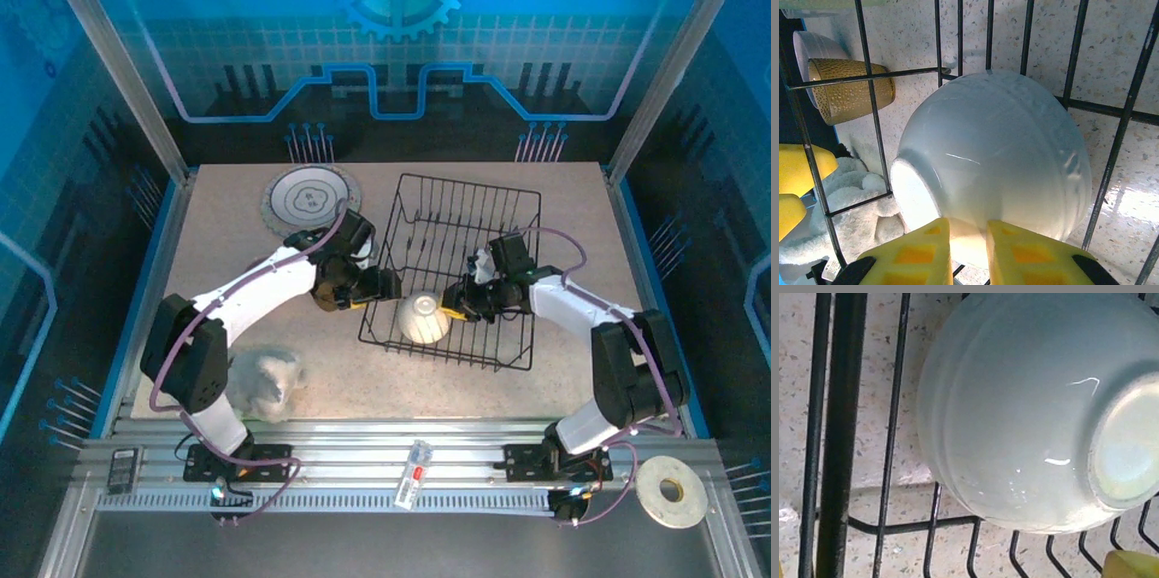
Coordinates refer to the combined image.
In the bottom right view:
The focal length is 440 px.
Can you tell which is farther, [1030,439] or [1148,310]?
[1148,310]

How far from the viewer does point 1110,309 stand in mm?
150

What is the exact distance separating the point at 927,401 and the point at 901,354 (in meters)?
0.033

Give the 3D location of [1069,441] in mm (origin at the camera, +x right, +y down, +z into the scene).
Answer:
(31, 2, 140)

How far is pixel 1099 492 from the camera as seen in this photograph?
0.490 feet

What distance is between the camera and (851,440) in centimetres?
7.0

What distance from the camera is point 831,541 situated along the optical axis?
7.4cm

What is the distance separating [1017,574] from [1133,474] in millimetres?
146

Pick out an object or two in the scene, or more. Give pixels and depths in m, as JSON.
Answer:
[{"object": "bowl", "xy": [1048, 389], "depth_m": 0.138}]

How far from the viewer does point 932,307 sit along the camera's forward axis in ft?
0.637

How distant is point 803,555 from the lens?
177mm

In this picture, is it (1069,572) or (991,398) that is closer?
(991,398)

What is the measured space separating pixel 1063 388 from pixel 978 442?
32 millimetres

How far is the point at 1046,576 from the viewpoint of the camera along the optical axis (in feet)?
0.963

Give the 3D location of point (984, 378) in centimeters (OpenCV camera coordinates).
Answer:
(0.5, -1.9, 14.4)

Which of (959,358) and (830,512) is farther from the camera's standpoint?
(959,358)

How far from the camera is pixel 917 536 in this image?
23.1 centimetres

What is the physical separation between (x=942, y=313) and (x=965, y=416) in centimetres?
7.1
